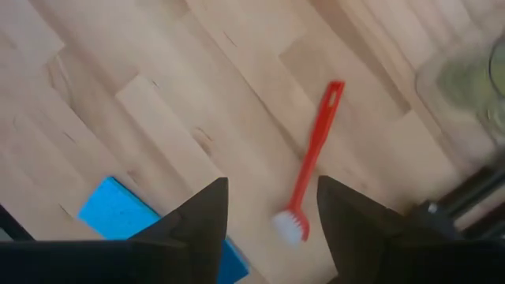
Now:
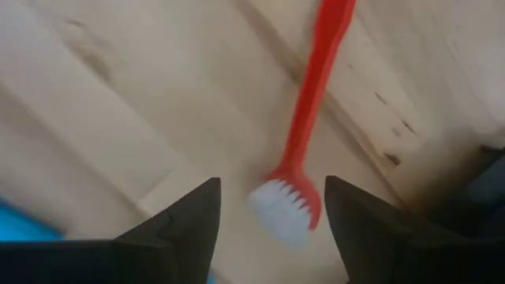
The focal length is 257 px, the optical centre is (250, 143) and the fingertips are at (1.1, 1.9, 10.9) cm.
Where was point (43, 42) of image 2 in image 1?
[184, 137]
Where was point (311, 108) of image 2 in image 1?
[305, 176]
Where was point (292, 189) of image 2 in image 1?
[294, 216]
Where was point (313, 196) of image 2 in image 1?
[305, 221]
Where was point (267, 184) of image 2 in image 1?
[281, 214]
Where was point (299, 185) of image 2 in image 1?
[298, 214]
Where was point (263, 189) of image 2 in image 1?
[279, 216]
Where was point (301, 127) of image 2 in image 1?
[299, 184]
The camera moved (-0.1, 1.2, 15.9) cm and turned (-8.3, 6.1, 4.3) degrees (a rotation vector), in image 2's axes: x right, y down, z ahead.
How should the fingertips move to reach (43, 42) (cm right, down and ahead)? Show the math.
Same point in image 1: (184, 137)
Lens distortion: small
Without the rotation = (184, 137) rotated by (8.3, -6.1, -4.3) degrees = (151, 105)
Parallax in x = 151 - 43 = 108 px
Pixels from centre = 151 - 250 = -99 px
Depth = (focal length * move right - pixels from centre * move ahead) / parallax = (257 * (-0.1) - (-99) * 15.9) / 108 = (-25.7 - (-1574.1)) / 108 = 1548.4 / 108 = 14.3 cm
Right of the camera: about -11.7 cm
Down from the camera: about -5.7 cm
Offset = (right, down, depth) - fingertips = (-11.7, -5.7, 14.3) - (1.1, 1.9, 10.9) = (-12.8, -7.6, 3.4) cm
Between the fingers? no
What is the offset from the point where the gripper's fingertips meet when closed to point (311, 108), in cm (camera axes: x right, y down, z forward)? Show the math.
Same point in image 1: (305, 176)
Lens distortion: small
Without the rotation = (305, 176) rotated by (8.3, -6.1, -4.3) degrees = (277, 135)
Parallax in x = 277 - 311 = -34 px
Pixels from centre = 277 - 250 = 27 px
Depth = (focal length * move right - pixels from centre * move ahead) / parallax = (257 * (-0.1) - 27 * 15.9) / (-34) = (-25.7 - 429.3) / (-34) = -455 / (-34) = 13.4 cm
Right of the camera = (x - centre x) * depth / focal length = (311 - 250) * 13.4 / 257 = 3.2 cm
Down from the camera = (y - centre y) * depth / focal length = (108 - 143) * 13.4 / 257 = -1.8 cm
Offset = (right, down, depth) - fingertips = (3.2, -1.8, 13.4) - (1.1, 1.9, 10.9) = (2.1, -3.7, 2.5) cm
Between the fingers? no
